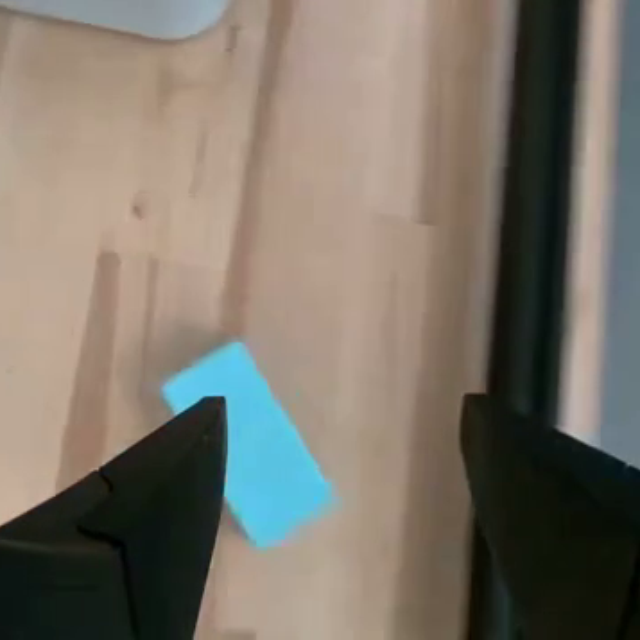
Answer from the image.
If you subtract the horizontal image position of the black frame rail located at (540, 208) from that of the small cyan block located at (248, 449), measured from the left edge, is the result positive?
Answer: no
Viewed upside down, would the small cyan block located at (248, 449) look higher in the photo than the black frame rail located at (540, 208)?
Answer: yes
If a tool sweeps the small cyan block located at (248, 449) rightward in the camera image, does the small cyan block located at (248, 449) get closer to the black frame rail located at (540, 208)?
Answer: yes
